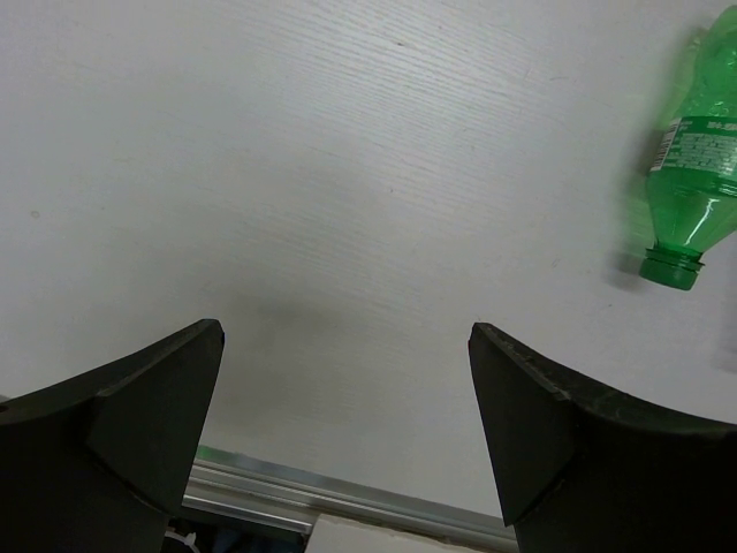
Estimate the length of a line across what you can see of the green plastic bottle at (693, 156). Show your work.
Physical span ≈ 14.6 cm
Opposite edges: (685, 289), (702, 39)
Apparent span = √((702 − 685)² + (289 − 39)²) = 251 px
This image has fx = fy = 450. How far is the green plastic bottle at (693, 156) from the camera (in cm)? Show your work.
Depth = focal length × physical span ÷ apparent span = 450 × 14.6 ÷ 251 = 26.2 cm
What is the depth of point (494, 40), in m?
0.267
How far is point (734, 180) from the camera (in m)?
0.243
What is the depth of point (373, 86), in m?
0.269
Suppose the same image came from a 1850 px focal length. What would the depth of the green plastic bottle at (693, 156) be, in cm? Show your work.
Depth = focal length × physical span ÷ apparent span = 1850 × 14.6 ÷ 251 = 107.6 cm
